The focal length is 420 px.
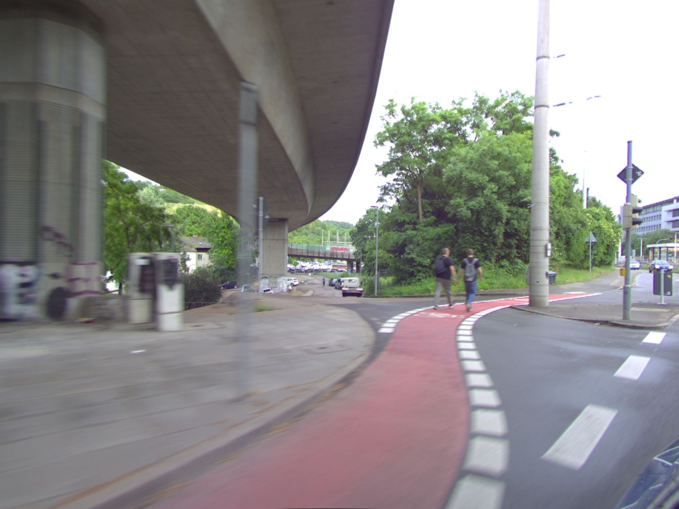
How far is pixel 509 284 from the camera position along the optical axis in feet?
72.5

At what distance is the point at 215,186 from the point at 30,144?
25414 millimetres

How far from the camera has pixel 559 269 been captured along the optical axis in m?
27.9

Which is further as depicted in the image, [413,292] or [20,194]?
[413,292]

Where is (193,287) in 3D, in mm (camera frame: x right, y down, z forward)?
(-16693, 3598, 47734)

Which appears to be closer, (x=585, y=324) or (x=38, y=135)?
(x=38, y=135)

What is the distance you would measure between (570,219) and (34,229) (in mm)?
29443

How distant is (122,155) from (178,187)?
11.0 m

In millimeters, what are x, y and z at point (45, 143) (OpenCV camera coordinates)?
(-5812, -2115, 8168)

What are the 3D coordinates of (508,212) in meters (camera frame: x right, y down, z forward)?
(9.57, -2.31, 24.14)

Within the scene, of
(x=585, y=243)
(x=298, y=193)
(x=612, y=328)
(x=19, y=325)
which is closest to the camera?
(x=19, y=325)

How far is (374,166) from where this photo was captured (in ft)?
105

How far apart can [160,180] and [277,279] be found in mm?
39207

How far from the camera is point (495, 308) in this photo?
1319 centimetres

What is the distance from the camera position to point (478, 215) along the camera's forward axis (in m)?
24.4

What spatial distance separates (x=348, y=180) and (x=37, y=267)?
3907 cm

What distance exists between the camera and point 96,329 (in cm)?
760

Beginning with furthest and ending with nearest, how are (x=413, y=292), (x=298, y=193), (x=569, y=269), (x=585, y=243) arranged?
(x=298, y=193), (x=585, y=243), (x=569, y=269), (x=413, y=292)

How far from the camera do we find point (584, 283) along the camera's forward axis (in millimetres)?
23373

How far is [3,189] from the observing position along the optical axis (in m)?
8.10

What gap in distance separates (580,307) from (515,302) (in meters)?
2.75

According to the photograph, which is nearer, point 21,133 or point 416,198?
point 21,133

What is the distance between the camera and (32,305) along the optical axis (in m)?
8.15
